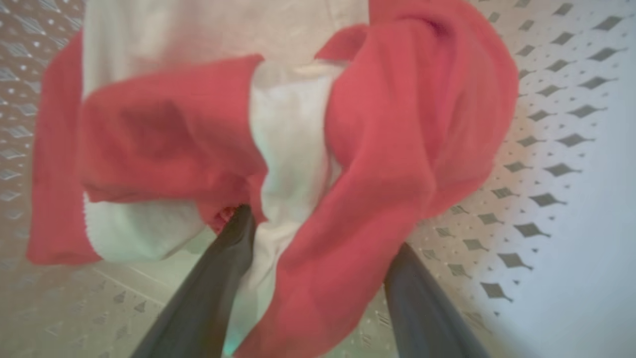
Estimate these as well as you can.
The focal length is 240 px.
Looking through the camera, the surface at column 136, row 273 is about 15.8 cm away.
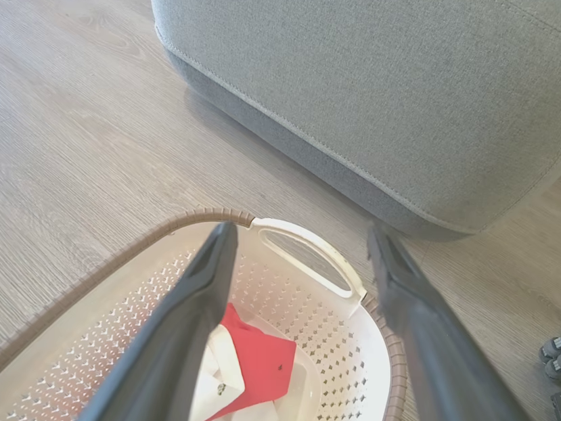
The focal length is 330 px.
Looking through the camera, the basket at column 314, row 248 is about 27.5 cm away.
